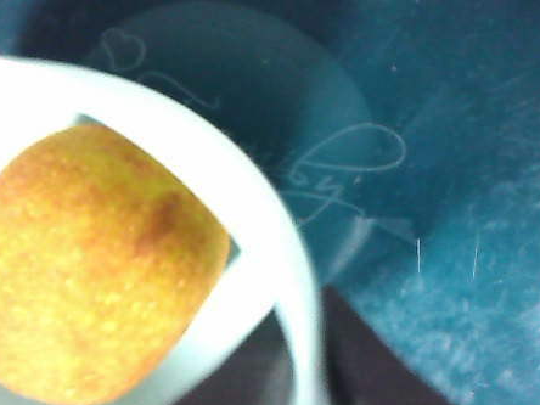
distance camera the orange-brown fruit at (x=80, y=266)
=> 0.114 m
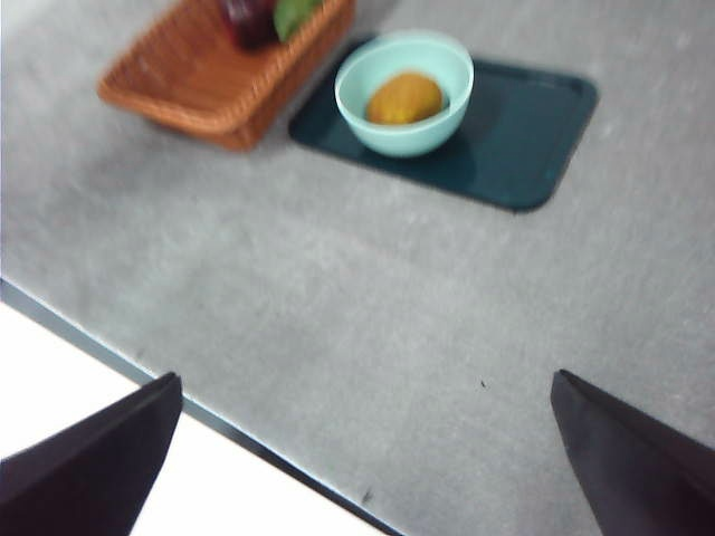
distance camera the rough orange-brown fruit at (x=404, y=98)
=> 0.439 m
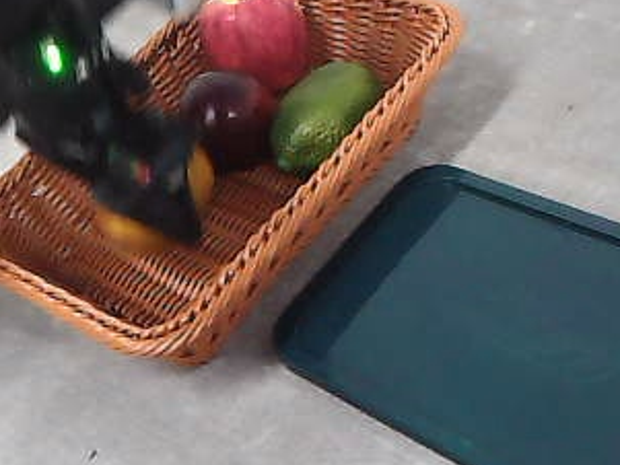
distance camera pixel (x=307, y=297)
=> 0.519 m
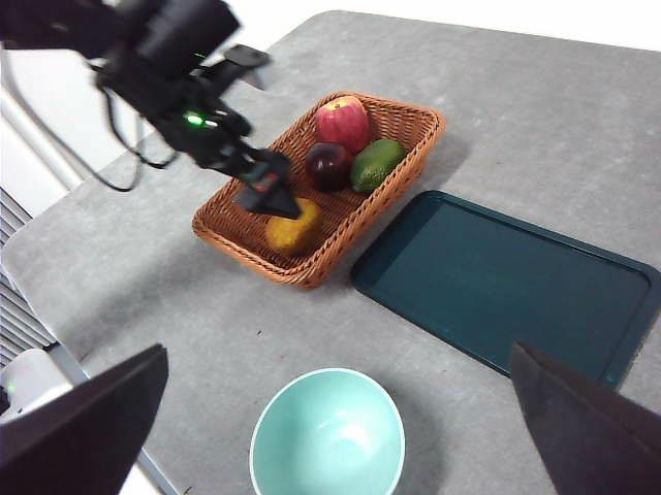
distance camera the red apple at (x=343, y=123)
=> 0.582 m
